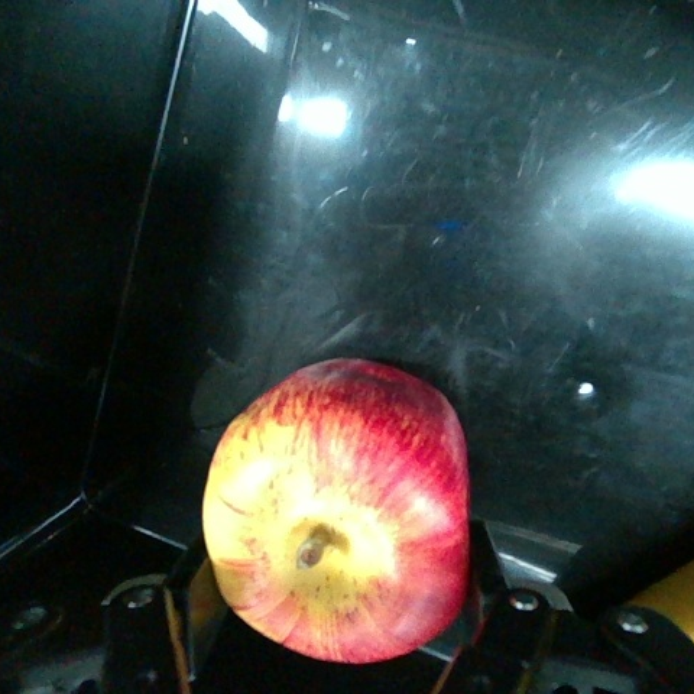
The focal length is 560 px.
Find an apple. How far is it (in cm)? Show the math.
Location: (337, 490)
Opposite edges: (203, 511), (467, 511)
Size in the image = 467 - 203 = 264 px
Physical size ≈ 6.1 cm
Distance from the camera = focal length · physical size / size in the image = 560 · 6.1 / 264 = 12.9 cm
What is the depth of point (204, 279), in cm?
17.9
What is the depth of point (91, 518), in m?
0.204
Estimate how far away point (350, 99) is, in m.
0.159
